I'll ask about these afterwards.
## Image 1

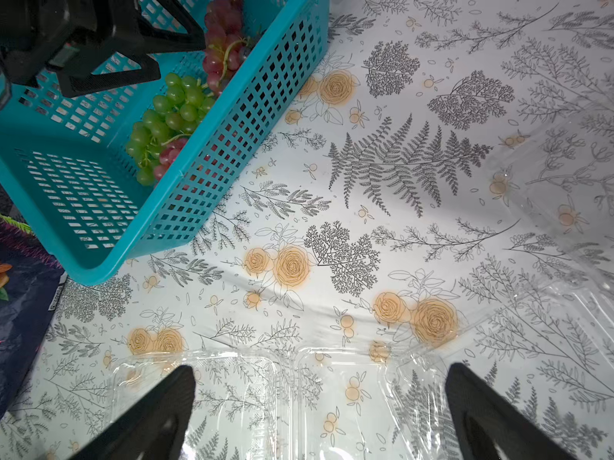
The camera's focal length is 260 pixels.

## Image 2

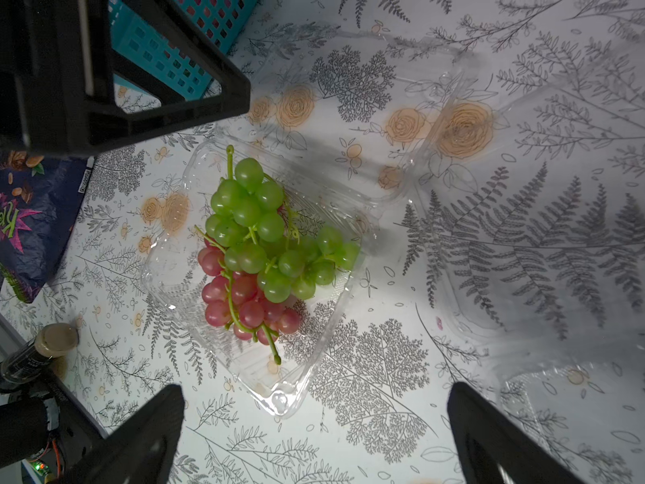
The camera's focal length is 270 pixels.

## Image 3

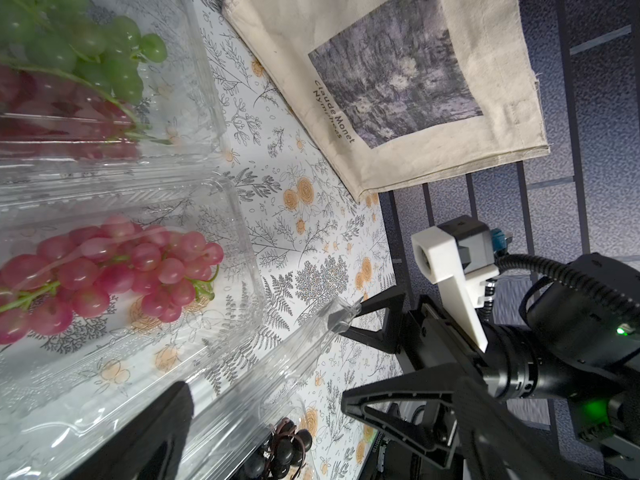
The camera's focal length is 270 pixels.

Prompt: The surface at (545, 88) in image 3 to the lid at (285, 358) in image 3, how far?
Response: approximately 0.625 meters

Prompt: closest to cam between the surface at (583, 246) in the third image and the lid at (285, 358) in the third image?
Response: the lid at (285, 358) in the third image

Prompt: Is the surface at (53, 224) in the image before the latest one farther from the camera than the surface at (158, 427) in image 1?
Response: yes

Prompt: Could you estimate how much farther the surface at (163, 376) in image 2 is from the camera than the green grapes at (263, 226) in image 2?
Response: approximately 0.101 meters

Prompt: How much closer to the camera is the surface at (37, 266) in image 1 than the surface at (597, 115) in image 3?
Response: 0.128 meters

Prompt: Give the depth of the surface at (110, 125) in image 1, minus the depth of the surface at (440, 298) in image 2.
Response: 0.166 meters

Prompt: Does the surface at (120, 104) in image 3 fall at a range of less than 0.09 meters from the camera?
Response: no

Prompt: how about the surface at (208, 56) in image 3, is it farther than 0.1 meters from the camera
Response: yes

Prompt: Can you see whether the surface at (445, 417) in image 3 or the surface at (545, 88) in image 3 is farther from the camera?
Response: the surface at (545, 88) in image 3

